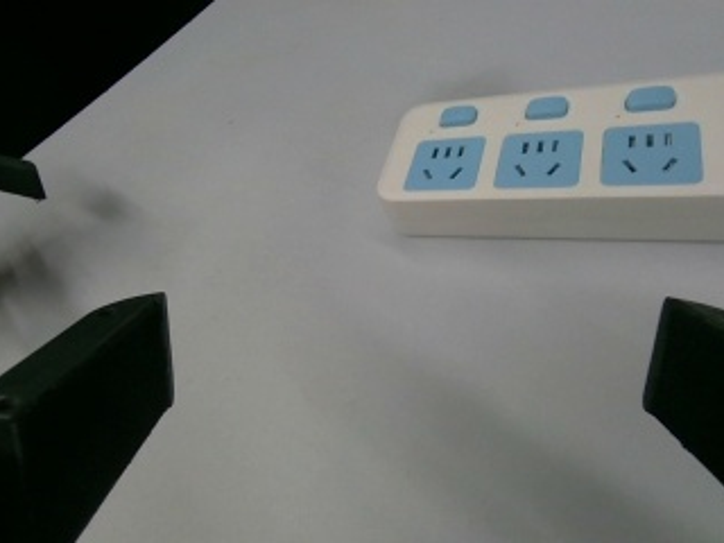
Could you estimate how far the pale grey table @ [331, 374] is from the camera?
22.3 cm
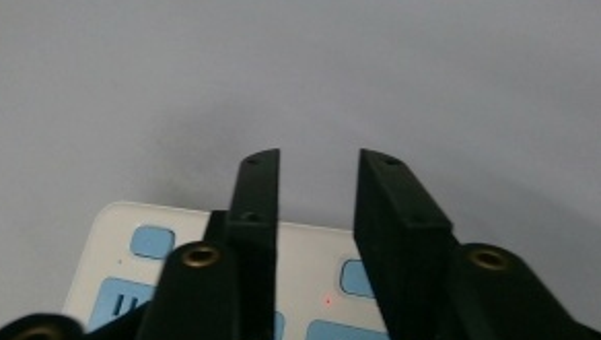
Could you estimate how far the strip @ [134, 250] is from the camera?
17.4 cm
